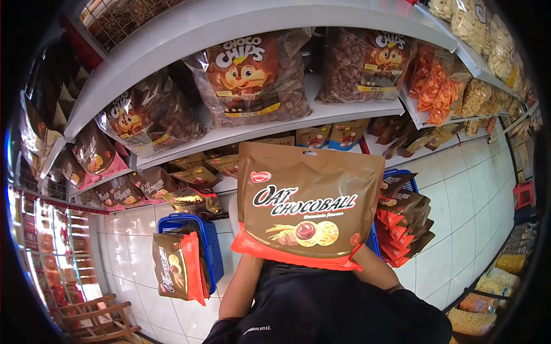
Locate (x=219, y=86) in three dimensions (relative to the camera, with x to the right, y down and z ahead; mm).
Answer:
(-102, -149, 271)

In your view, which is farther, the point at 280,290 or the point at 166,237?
the point at 166,237

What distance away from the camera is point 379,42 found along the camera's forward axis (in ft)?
0.762

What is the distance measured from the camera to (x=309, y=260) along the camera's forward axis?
1.076 feet

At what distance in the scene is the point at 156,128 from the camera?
32.0cm

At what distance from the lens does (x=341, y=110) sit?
436mm

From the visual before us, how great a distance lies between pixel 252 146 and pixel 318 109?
0.211m

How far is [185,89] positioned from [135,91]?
18.6cm

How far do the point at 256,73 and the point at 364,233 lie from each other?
0.360m

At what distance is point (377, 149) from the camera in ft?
2.795

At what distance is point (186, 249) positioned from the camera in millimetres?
567

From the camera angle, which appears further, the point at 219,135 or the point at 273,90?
the point at 219,135

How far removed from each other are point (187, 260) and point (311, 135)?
0.720 metres

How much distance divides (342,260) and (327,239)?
6.1cm

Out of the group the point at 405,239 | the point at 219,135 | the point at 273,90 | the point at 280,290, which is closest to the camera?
the point at 273,90

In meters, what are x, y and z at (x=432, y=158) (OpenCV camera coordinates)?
(1.155, -0.096, 0.935)

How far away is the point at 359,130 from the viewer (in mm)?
723

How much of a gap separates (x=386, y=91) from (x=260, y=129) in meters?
0.344

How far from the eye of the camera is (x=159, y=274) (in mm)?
527

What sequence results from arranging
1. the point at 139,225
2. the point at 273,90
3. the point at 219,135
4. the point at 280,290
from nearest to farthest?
1. the point at 273,90
2. the point at 280,290
3. the point at 219,135
4. the point at 139,225

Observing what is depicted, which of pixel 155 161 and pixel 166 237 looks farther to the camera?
pixel 166 237

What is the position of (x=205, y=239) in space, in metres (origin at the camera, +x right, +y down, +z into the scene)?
(-0.320, 0.299, 0.688)

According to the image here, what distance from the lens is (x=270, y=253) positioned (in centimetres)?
34.9
